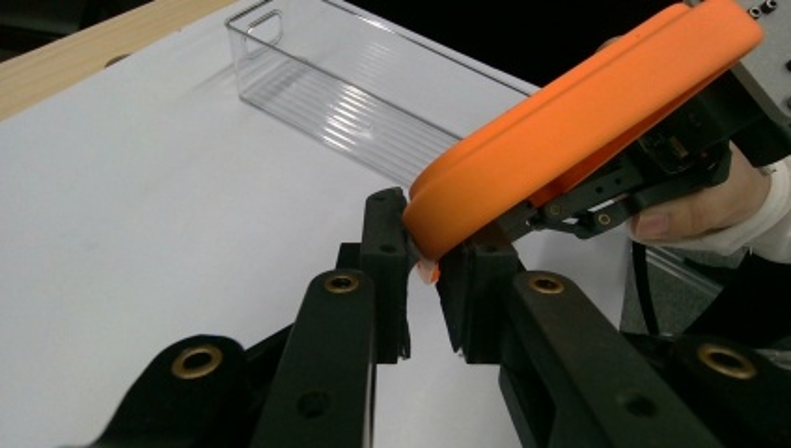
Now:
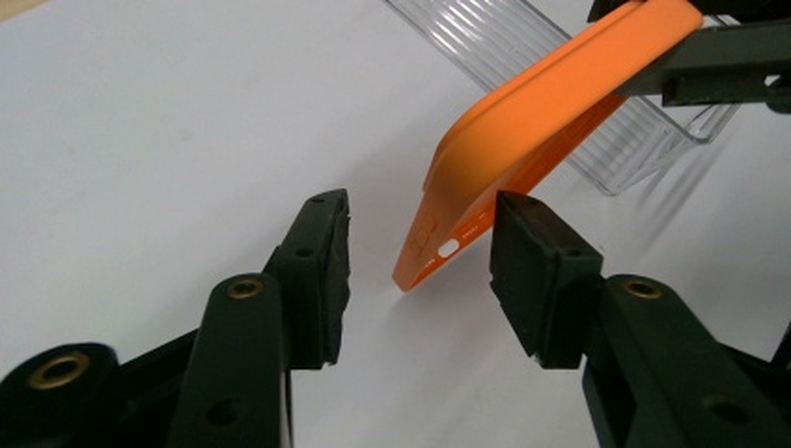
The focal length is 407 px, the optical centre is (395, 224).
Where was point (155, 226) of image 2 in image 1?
[64, 333]
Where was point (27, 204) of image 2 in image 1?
out of view
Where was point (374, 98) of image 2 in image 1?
[262, 183]
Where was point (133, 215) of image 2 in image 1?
[38, 328]
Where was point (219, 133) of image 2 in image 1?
[121, 237]
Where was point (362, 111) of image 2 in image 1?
[254, 195]
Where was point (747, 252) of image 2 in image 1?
[583, 242]
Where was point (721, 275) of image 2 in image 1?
[570, 262]
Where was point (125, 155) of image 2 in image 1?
[24, 275]
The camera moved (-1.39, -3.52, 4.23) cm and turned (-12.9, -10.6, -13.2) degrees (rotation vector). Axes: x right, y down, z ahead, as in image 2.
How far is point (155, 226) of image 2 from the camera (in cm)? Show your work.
Match in image 1: (64, 333)
Lens distortion: small
With the camera's turn undone = (64, 333) rotated by (12.9, 10.6, 13.2) degrees = (173, 173)
Shift in y = 173 - 226 = -53 px
Pixels from centre = 173 - 224 = -51 px
Depth = (focal length * move down - pixels from centre * move ahead) / shift = (407 * (-3.52) - (-51) * 4.23) / (-53) = (-1432.64 - (-215.73)) / (-53) = -1216.91 / (-53) = 23.0 cm
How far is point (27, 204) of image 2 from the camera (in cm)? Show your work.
Match in image 1: out of view, so can't triangulate
Estimated depth: about 22.6 cm
